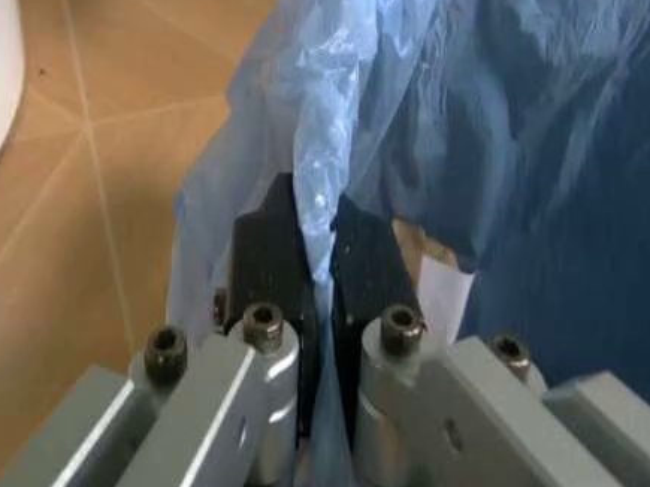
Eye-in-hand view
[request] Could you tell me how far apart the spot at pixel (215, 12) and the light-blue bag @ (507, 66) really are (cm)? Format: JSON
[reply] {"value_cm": 44.0}
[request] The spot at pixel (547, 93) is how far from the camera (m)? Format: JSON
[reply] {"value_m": 0.215}
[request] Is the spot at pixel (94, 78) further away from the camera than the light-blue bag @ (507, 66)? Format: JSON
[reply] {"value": true}
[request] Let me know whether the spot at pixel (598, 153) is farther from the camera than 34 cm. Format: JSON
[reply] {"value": false}
